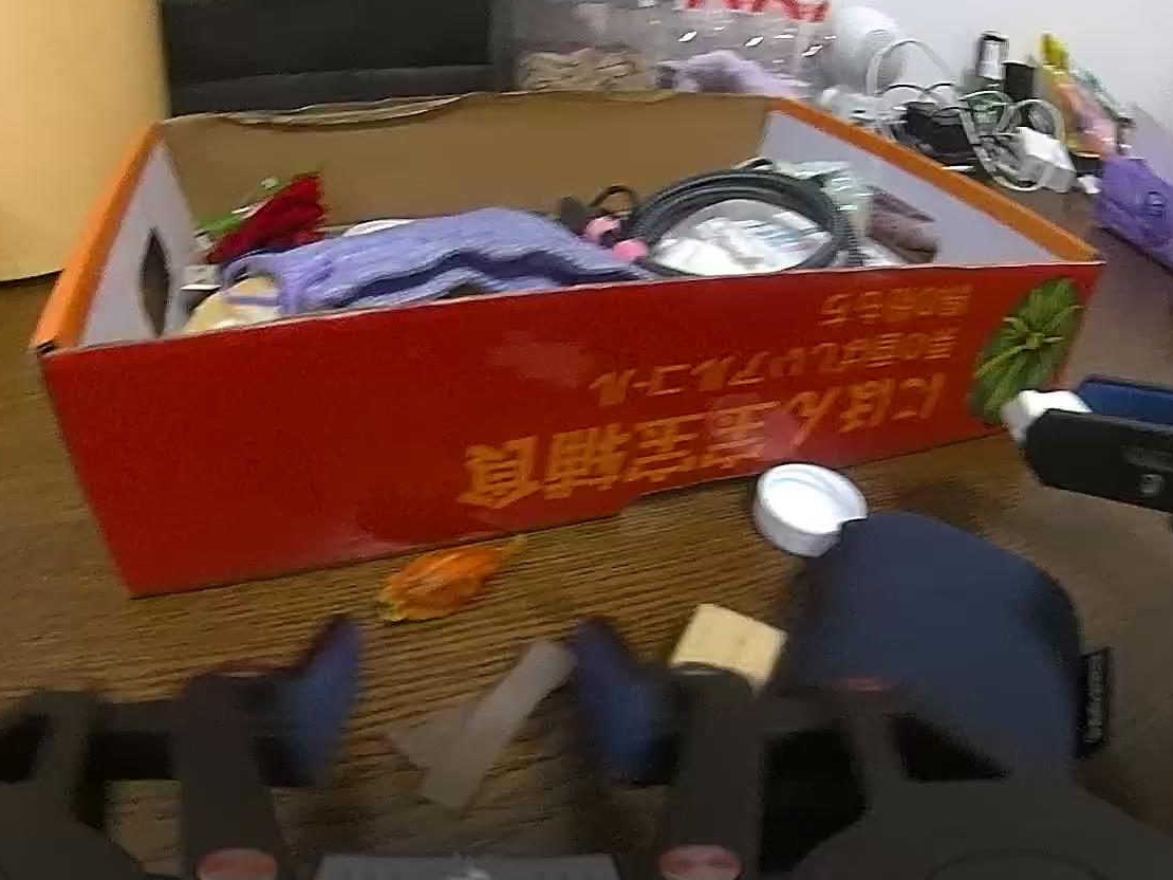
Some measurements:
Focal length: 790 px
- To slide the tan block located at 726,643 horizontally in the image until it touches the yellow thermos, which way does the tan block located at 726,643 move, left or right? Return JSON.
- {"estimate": "left"}
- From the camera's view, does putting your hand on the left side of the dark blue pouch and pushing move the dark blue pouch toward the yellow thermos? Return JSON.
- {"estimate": "no"}
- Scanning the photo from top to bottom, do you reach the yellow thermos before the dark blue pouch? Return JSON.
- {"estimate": "yes"}
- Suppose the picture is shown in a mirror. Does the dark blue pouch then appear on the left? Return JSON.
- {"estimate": "yes"}
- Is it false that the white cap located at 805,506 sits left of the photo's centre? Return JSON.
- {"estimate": "yes"}
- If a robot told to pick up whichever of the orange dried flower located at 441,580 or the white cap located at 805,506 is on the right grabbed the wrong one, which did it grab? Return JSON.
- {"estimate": "the orange dried flower"}
